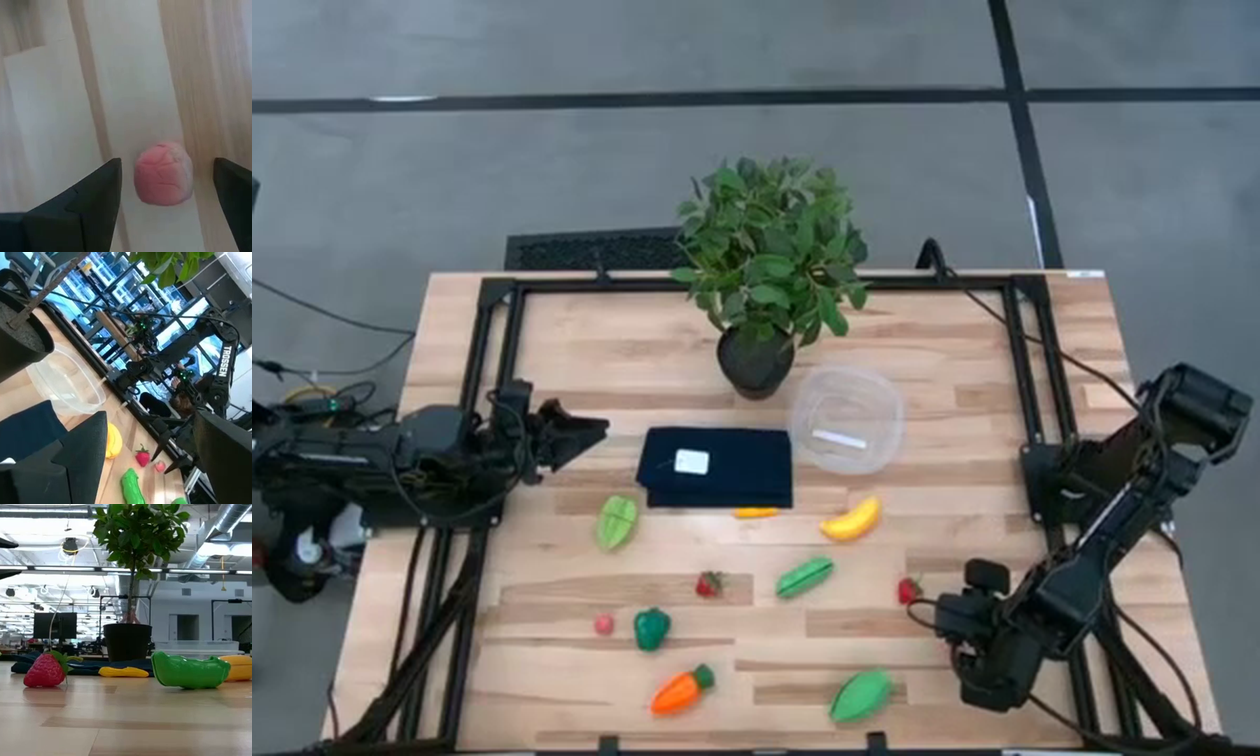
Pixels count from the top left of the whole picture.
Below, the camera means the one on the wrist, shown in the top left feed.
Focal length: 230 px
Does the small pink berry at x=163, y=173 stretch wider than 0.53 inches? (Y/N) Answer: Y
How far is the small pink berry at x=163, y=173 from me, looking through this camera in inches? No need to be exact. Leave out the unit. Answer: 4
